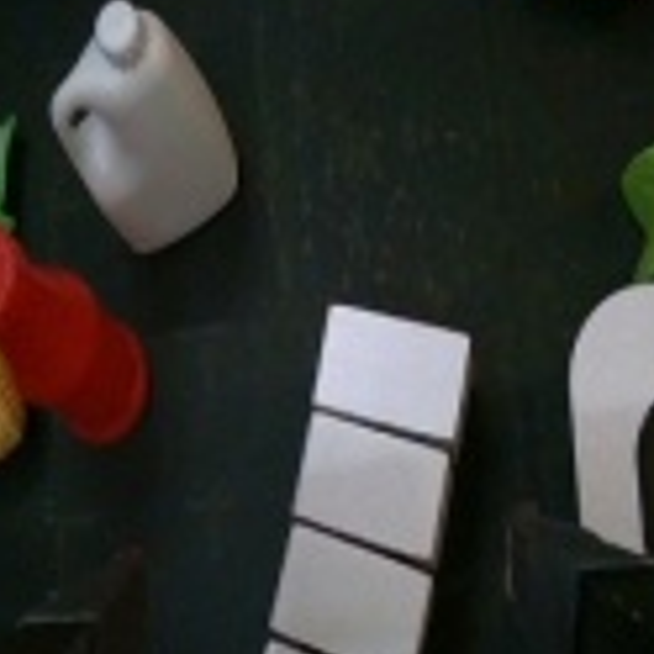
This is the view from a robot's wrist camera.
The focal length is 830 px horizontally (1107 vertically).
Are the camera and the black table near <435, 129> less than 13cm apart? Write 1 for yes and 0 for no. 0
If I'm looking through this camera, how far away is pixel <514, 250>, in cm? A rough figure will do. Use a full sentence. Pixel <514, 250> has a depth from the camera of 25cm.
